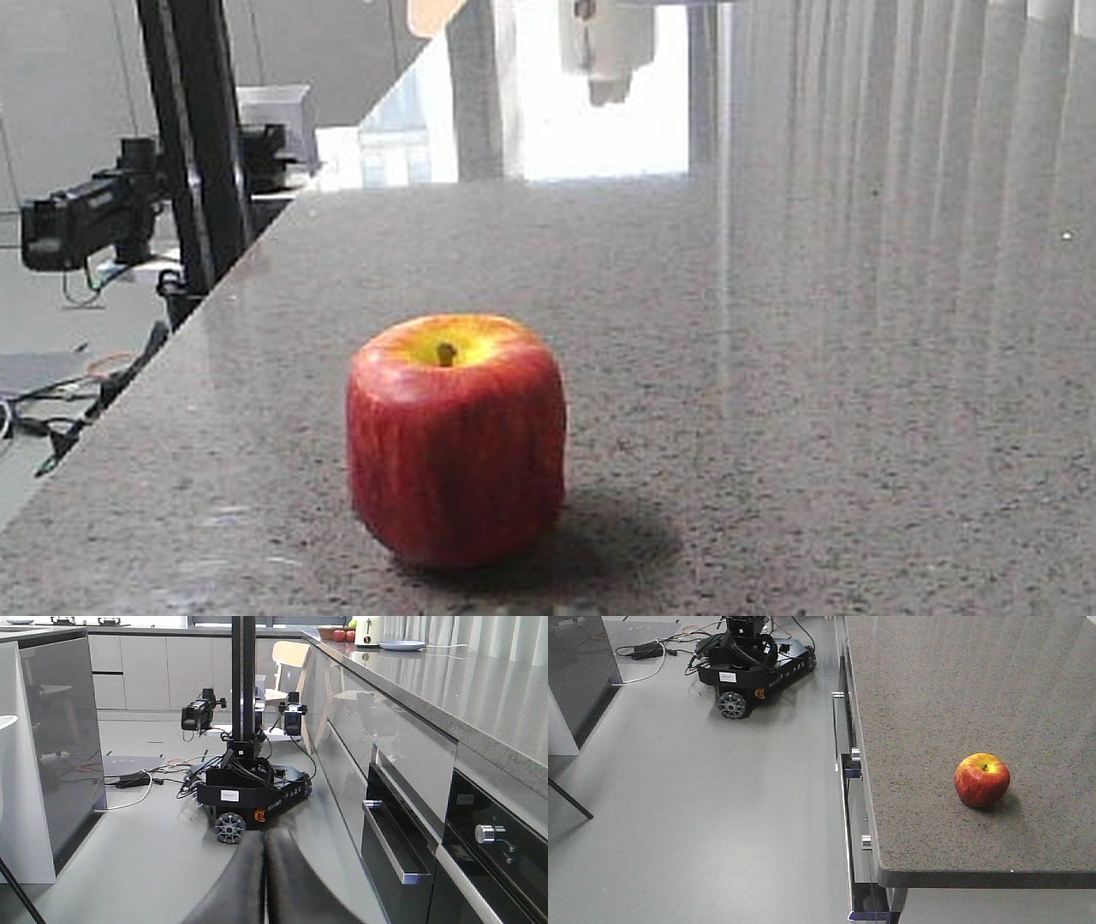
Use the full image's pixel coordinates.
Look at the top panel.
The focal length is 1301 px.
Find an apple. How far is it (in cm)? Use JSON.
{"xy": [459, 444], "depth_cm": 34.2}
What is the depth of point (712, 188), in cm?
79.5
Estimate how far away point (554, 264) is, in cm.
66.7
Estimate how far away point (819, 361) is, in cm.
50.9
